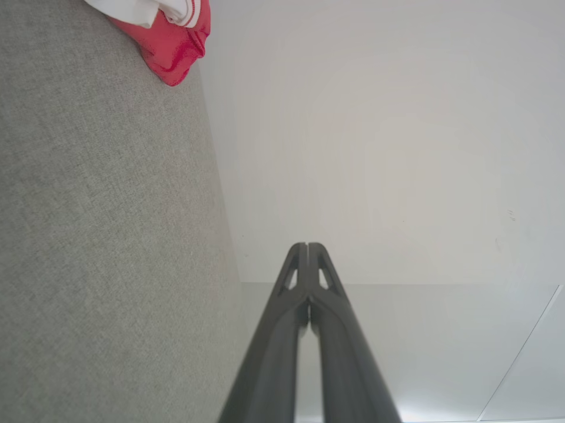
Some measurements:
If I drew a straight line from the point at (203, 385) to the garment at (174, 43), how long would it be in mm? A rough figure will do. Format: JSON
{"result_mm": 343}
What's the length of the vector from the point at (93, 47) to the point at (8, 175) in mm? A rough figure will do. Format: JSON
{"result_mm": 92}
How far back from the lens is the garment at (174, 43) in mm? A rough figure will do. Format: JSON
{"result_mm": 221}
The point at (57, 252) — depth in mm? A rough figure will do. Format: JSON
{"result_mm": 156}
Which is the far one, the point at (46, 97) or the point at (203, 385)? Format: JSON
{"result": "point at (203, 385)"}
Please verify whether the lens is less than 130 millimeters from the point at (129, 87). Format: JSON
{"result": false}
